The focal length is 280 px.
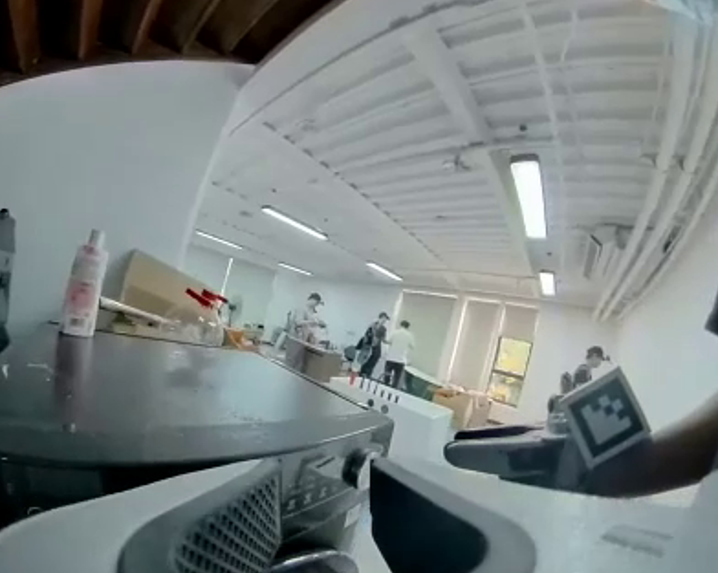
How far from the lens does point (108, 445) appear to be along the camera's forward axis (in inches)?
6.01

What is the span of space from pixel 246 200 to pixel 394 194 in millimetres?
2436

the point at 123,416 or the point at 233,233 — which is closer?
the point at 123,416

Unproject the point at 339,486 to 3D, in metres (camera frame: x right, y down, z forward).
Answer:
(-0.023, 0.282, 0.331)

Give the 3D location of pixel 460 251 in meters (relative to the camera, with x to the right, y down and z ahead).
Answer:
(1.649, -0.583, 4.454)

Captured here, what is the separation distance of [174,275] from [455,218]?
3214 mm

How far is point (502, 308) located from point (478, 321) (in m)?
0.51

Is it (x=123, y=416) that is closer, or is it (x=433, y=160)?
(x=123, y=416)

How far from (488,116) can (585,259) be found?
2.52 m

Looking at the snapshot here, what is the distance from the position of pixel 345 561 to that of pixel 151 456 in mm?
346

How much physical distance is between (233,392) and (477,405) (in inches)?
194.19

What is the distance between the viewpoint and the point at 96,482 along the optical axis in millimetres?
126

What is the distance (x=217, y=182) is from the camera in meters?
3.78

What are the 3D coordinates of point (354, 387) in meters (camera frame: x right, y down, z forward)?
(-0.045, 1.241, 3.267)

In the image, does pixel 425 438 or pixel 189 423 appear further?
pixel 425 438

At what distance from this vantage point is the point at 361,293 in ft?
18.39

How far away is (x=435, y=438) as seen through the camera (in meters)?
2.79

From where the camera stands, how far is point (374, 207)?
147.09 inches

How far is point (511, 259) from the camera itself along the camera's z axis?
409.0 centimetres

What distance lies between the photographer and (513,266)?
4331mm

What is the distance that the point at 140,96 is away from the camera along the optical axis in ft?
3.61

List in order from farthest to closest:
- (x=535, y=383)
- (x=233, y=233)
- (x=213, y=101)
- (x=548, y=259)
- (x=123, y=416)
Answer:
(x=233, y=233), (x=535, y=383), (x=548, y=259), (x=213, y=101), (x=123, y=416)

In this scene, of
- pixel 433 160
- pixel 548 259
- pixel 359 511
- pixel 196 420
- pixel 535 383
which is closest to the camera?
pixel 196 420
